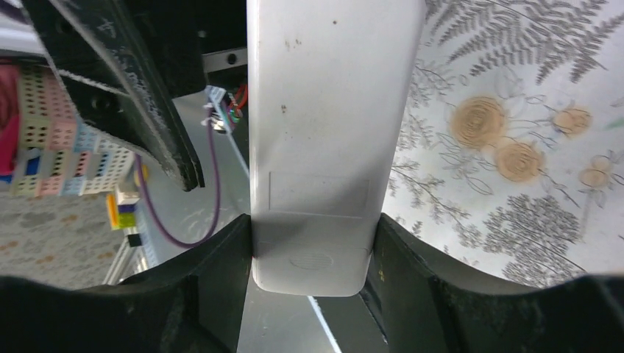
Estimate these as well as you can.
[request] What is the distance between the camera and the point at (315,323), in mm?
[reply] 349 millimetres
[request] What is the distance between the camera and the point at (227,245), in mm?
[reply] 104 millimetres
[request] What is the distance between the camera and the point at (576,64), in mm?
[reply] 204 millimetres
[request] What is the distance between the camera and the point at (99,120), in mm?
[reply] 138 millimetres
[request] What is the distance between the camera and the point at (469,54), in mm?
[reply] 246 millimetres
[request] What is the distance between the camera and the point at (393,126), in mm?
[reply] 110 millimetres
